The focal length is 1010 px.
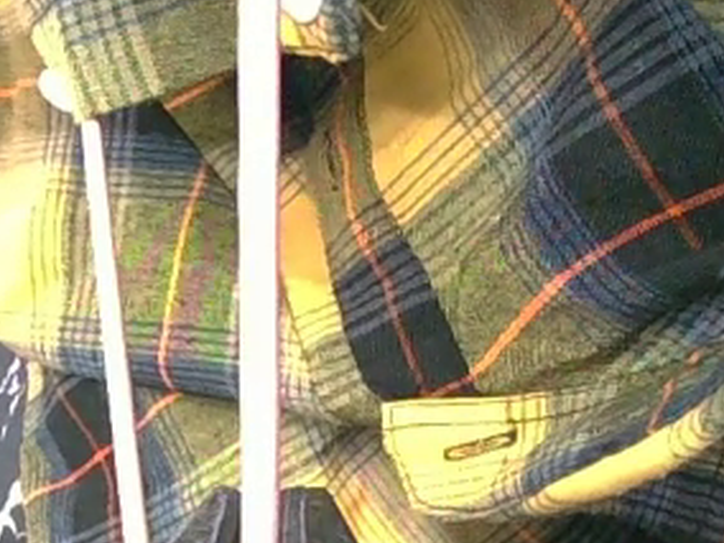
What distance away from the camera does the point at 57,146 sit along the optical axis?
0.937ft

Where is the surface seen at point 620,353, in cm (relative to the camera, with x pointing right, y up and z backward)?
(5.1, -1.6, -20.1)

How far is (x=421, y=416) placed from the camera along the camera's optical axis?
0.223 m

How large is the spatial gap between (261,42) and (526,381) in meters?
0.130

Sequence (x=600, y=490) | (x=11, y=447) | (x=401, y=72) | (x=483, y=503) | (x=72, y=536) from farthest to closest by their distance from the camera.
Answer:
1. (x=11, y=447)
2. (x=72, y=536)
3. (x=401, y=72)
4. (x=483, y=503)
5. (x=600, y=490)

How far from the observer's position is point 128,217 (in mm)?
276

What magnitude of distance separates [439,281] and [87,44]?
0.088m

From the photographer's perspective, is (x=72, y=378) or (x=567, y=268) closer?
(x=567, y=268)

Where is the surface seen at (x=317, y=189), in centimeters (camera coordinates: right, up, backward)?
(-1.1, 2.0, -25.2)

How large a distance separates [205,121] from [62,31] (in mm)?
89

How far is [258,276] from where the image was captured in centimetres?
10.4

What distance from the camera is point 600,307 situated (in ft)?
0.653

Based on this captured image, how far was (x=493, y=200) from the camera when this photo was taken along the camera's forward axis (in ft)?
0.702

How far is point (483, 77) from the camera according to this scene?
220 mm

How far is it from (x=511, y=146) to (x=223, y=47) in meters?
0.062

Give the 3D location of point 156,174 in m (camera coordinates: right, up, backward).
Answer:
(-0.056, 0.026, -0.277)

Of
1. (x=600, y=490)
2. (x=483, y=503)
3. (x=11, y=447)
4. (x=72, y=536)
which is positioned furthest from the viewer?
(x=11, y=447)

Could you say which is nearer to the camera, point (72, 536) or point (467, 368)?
point (467, 368)

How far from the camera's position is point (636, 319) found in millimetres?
197

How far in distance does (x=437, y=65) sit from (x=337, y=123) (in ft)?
0.102

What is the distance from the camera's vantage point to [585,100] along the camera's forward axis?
0.648ft

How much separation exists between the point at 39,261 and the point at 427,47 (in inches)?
4.97

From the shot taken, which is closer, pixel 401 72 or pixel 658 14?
pixel 658 14
